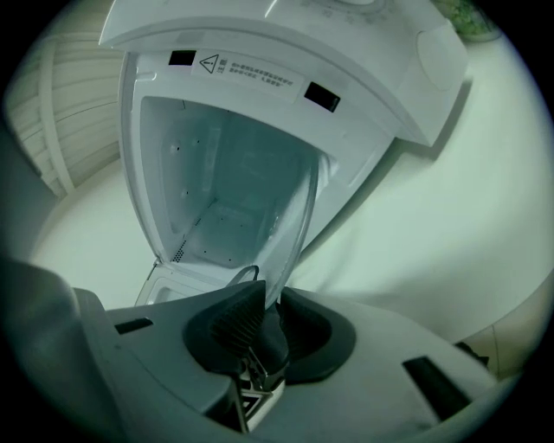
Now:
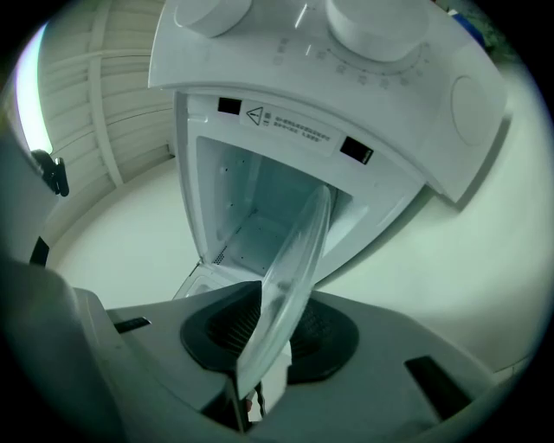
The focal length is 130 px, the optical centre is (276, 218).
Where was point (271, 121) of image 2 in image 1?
[226, 67]
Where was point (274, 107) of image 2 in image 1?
[231, 54]
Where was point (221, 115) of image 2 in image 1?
[171, 69]
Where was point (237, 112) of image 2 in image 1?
[190, 63]
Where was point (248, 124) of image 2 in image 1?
[201, 73]
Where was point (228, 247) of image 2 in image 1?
[188, 242]
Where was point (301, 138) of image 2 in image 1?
[260, 83]
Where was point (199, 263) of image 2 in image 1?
[156, 263]
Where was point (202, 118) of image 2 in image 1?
[151, 75]
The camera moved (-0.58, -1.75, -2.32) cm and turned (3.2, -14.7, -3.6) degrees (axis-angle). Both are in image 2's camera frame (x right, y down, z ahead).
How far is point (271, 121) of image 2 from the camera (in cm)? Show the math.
Match in image 1: (226, 67)
Lens distortion: too large to triangulate
Estimated depth ≈ 8.1 cm
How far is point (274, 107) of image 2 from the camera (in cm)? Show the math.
Match in image 1: (231, 54)
Lens distortion: too large to triangulate
Estimated depth ≈ 7.3 cm
